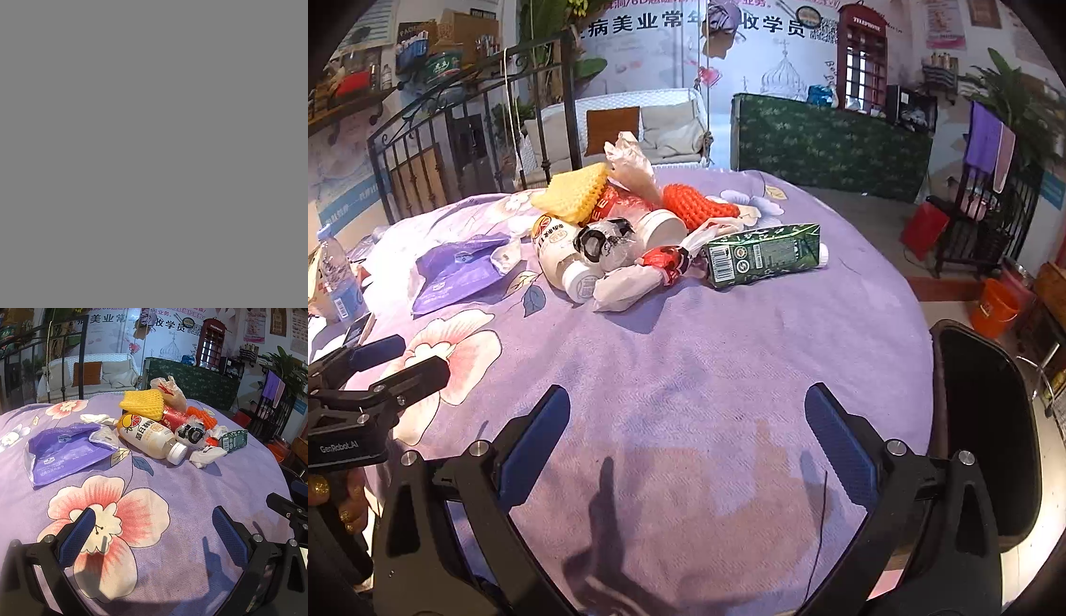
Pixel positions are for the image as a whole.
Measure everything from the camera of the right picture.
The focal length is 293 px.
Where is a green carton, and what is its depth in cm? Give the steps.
Pixel: (762, 256)
Edge pixels: (755, 228), (767, 278)
Apparent span = √((767 − 755)² + (278 − 228)²) = 51 px
Real span ≈ 5.3 cm
Distance = focal length × real span ÷ apparent span = 293 × 5.3 ÷ 51 = 30.4 cm
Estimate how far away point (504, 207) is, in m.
0.526
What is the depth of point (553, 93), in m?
1.759
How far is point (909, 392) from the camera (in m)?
0.182
